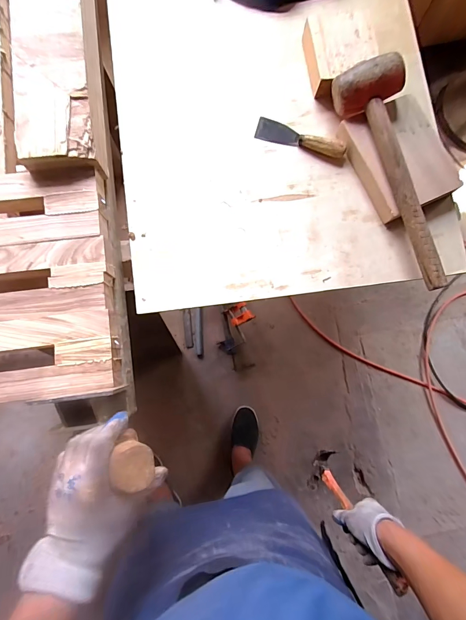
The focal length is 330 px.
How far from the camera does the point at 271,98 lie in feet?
2.130

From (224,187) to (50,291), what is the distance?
34.4 cm

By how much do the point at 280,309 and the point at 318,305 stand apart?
16.4 cm

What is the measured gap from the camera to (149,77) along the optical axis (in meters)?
0.644

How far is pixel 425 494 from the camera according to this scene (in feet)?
4.170

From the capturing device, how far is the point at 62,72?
50.0 cm

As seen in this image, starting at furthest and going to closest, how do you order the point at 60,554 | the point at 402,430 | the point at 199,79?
the point at 402,430
the point at 199,79
the point at 60,554

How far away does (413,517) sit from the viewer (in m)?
1.249

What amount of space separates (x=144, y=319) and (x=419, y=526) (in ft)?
4.317

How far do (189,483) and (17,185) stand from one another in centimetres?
114.2

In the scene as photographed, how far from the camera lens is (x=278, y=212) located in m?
0.602

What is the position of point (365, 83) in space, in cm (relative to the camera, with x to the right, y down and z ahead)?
(21.9, -37.5, 55.0)

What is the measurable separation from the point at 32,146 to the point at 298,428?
122.3 cm

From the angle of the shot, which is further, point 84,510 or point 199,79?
point 199,79

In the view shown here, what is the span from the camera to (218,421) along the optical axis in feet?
4.255

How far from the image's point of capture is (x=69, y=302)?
0.489m

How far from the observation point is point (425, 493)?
127.2 cm

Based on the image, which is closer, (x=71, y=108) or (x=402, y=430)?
(x=71, y=108)

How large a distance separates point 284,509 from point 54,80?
83.0 cm

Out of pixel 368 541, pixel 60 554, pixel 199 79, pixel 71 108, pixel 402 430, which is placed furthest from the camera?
pixel 402 430

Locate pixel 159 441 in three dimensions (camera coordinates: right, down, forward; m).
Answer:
(-0.289, 0.522, 1.313)

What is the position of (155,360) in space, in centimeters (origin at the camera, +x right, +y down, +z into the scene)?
(-31.8, 20.8, 136.7)
